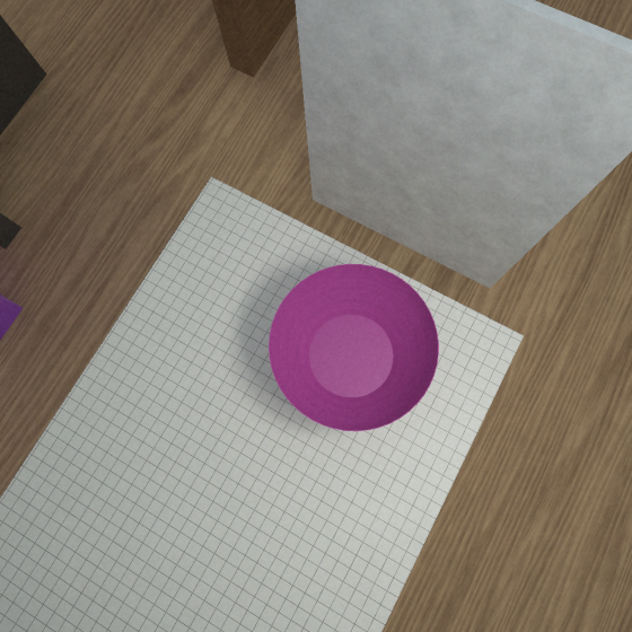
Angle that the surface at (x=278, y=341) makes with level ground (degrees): 67°
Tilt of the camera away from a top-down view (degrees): 14°
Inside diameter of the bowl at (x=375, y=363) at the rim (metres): 0.248 meters
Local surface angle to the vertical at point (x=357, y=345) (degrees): 90°
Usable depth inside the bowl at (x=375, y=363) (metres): 0.100 meters
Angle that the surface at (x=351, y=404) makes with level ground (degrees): 53°
